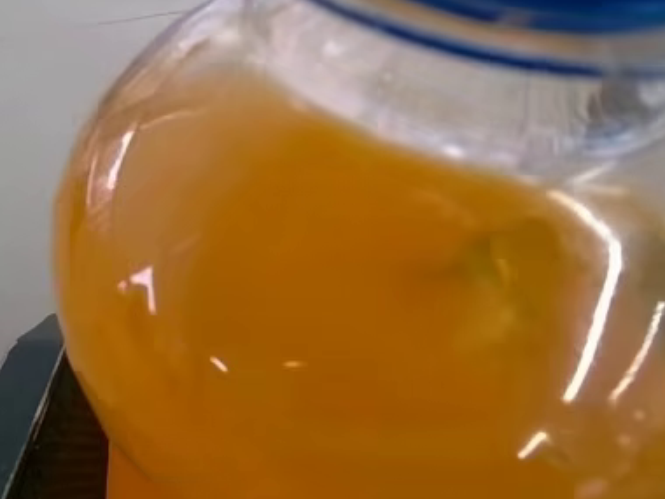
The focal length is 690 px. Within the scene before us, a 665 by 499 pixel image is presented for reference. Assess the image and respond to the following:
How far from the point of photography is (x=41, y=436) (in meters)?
0.063

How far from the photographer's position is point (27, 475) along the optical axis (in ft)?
0.197

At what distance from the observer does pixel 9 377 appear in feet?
0.219

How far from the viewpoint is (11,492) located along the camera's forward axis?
0.190 ft
